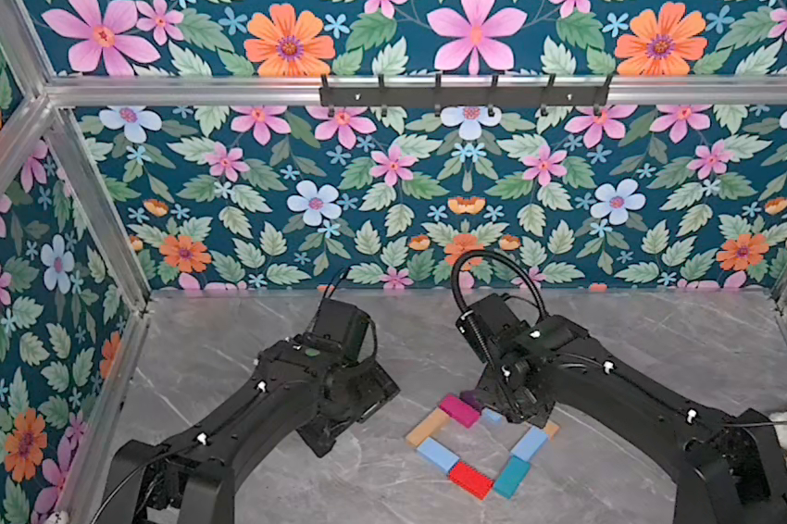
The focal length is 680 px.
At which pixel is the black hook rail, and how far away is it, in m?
(494, 94), 0.934 m
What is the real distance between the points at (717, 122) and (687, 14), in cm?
18.5
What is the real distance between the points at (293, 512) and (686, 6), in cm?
85.8
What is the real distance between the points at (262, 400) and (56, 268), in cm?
60.6
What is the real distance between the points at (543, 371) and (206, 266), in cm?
75.7
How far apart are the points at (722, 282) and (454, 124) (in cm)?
60.0
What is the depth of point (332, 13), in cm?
87.9
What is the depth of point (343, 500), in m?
0.974
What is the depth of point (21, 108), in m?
0.918
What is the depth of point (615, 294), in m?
1.243
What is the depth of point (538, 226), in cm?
115.9
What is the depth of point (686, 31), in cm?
90.1
